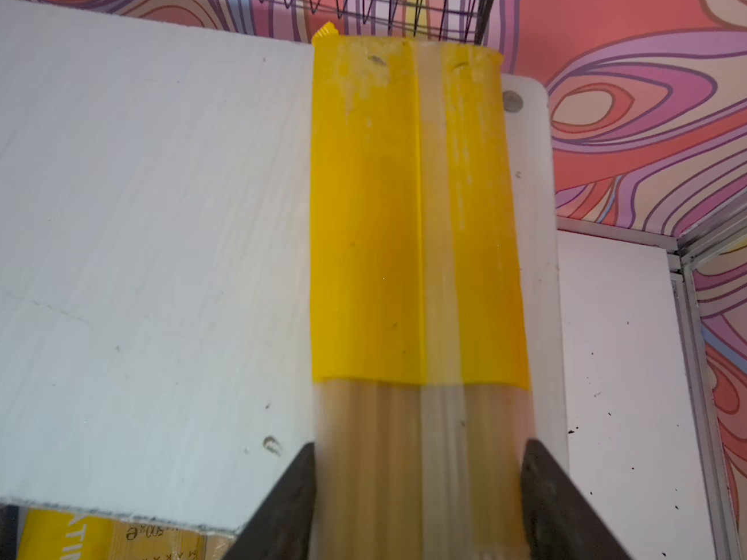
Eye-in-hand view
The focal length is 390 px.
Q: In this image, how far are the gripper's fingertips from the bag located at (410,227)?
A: That's about 6.4 centimetres.
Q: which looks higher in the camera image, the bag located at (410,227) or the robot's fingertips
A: In the camera image, the bag located at (410,227) appears higher than the robot's fingertips.
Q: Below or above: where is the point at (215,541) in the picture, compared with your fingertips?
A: In the picture, the point at (215,541) is below the fingertips.
